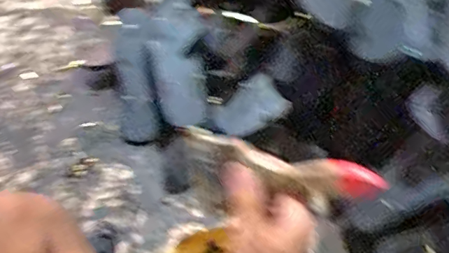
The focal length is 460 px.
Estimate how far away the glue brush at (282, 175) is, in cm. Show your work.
Edges: (183, 140), (388, 186)
Physical size across the view ≈ 18.1 cm
Size in pixels = √((388 − 183)² + (186 − 140)²) = 210 px
Distance = focal length × physical size / size in pixels = 460 × 18.1 / 210 = 39.6 cm
